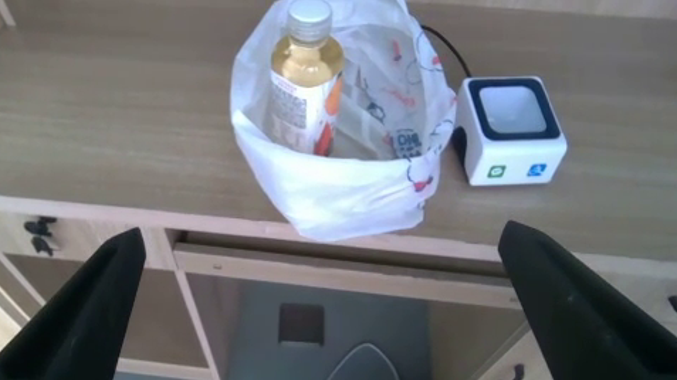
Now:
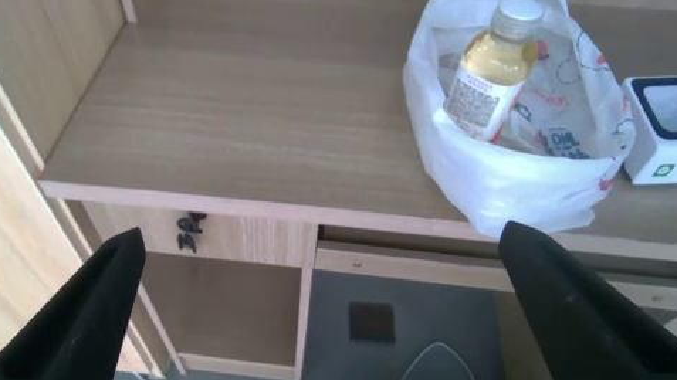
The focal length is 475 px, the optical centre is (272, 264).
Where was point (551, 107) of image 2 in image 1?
[405, 107]
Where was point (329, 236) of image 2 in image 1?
[193, 239]
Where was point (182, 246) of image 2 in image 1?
[39, 249]
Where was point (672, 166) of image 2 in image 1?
[503, 167]
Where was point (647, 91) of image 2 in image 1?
[483, 92]
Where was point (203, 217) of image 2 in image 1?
[52, 221]
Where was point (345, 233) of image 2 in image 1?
[200, 236]
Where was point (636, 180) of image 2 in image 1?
[473, 181]
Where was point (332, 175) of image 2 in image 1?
[171, 177]
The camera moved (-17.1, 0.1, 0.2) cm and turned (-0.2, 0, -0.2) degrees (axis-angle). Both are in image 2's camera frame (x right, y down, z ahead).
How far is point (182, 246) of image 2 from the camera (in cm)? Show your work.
Same point in image 1: (39, 249)
Lens distortion: small
With the camera's turn undone = (39, 249) rotated by (0.2, 0, 0.2) degrees = (39, 247)
Parallax in x = 39 − 182 = -143 px
Pixels from centre = 39 − 272 = -233 px
Depth = (focal length × move right − pixels from centre × move ahead) ÷ parallax = (475 × (-17.1) − (-233) × 0.2) ÷ (-143) = (-8122.5 − (-46.6)) ÷ (-143) = -8075.9 ÷ (-143) = 56.5 cm
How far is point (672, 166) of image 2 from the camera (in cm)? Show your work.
Same point in image 1: (503, 167)
Lens distortion: small
With the camera's turn undone = (503, 167) rotated by (0.2, 0, 0.2) degrees = (504, 166)
Parallax in x = 504 − 672 = -168 px
Pixels from centre = 504 − 272 = 232 px
Depth = (focal length × move right − pixels from centre × move ahead) ÷ parallax = (475 × (-17.1) − 232 × 0.2) ÷ (-168) = (-8122.5 − 46.4) ÷ (-168) = -8168.9 ÷ (-168) = 48.6 cm
